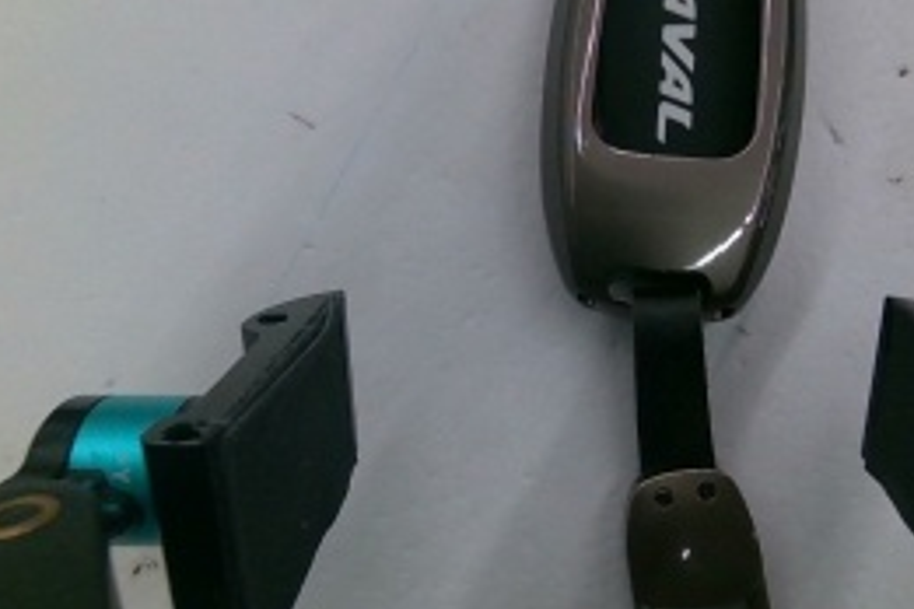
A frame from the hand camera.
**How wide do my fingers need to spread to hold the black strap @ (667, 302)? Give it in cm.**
Approximately 1.1 centimeters.

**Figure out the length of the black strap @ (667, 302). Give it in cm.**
Approximately 2.8 centimeters.

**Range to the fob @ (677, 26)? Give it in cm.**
Approximately 11.9 centimeters.

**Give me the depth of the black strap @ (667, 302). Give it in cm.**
Approximately 11.5 centimeters.

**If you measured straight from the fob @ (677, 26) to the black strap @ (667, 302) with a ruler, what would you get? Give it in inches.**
Approximately 1.7 inches.

